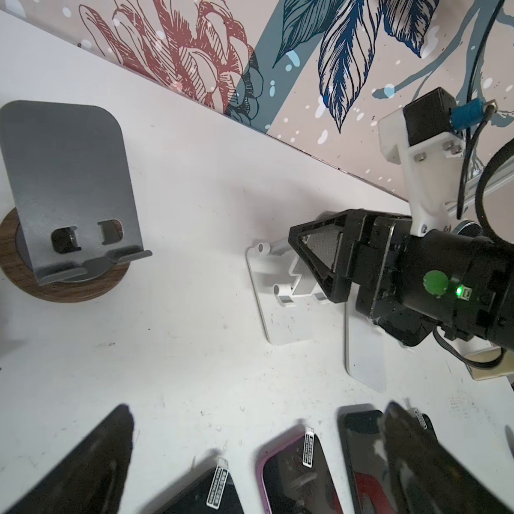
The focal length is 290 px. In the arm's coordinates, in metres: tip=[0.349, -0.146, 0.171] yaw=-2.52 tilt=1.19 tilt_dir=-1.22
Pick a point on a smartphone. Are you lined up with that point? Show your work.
Smartphone: pixel (296, 477)
Going straight down, the gripper lands at: (131, 449)
Offset right in the picture ≈ 0.138 m
Offset up in the picture ≈ -0.015 m
Picture right, in the arm's axes = (cos(yaw), sin(yaw)) = (cos(-2.52), sin(-2.52)) = (-0.813, -0.582)
Picture up, in the arm's axes = (-sin(yaw), cos(yaw)) = (0.582, -0.813)
Move = offset right · picture right + offset up · picture up = 0.138 · (-0.813, -0.582) + (-0.015) · (0.582, -0.813) = (-0.121, -0.068) m
Target = tip + move = (0.349, -0.146) + (-0.121, -0.068) = (0.228, -0.214) m
Length of the move = √((-0.121)² + (-0.068)²) = 0.139 m
Lined up (within 0.02 m)? 0.139 ≥ 0.02, so no
